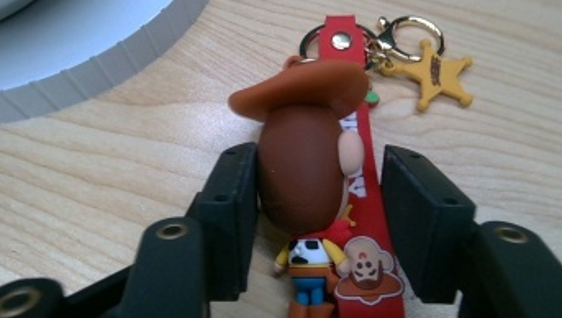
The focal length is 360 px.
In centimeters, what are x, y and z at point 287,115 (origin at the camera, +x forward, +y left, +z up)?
(8.6, -0.2, 1.0)

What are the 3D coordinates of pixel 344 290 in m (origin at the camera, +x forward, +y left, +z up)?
(0.080, -0.015, -0.030)

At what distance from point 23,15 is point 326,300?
0.142 metres

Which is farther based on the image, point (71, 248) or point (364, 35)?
point (364, 35)

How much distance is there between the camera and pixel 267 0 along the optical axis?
151 millimetres

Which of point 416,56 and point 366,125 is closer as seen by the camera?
point 366,125

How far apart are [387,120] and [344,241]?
0.185 feet

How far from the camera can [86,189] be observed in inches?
4.55

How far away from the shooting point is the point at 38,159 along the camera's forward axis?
12.1cm

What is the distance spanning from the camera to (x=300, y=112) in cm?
8.6

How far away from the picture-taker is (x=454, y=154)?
0.118 metres

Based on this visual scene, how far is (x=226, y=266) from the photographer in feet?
0.230

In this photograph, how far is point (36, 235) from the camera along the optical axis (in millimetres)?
110

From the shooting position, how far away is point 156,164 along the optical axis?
0.119 meters

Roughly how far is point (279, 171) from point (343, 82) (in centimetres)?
2.5

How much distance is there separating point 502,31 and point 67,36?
0.540 feet

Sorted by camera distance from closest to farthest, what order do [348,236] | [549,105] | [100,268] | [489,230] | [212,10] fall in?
[489,230] → [348,236] → [100,268] → [549,105] → [212,10]

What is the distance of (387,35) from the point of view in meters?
0.135

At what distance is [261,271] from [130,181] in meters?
0.052

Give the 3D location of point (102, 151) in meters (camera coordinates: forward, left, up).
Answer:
(0.122, 0.060, 0.002)

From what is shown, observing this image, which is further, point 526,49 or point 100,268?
point 526,49

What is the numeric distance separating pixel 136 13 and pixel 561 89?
0.518 ft

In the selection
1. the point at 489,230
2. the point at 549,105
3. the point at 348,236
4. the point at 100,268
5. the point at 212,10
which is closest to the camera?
the point at 489,230
